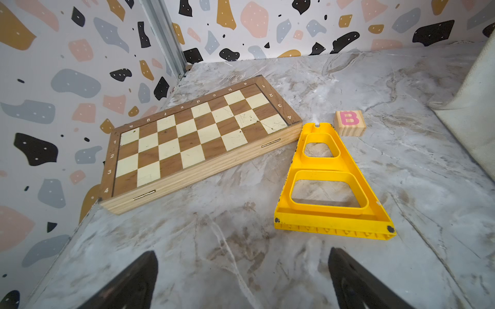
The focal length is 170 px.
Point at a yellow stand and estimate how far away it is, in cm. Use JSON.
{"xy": [365, 222], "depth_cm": 14.8}
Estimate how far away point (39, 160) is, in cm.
23.5
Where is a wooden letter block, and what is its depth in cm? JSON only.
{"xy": [349, 123], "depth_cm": 21.7}
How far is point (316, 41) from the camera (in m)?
0.363
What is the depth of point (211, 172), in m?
0.211
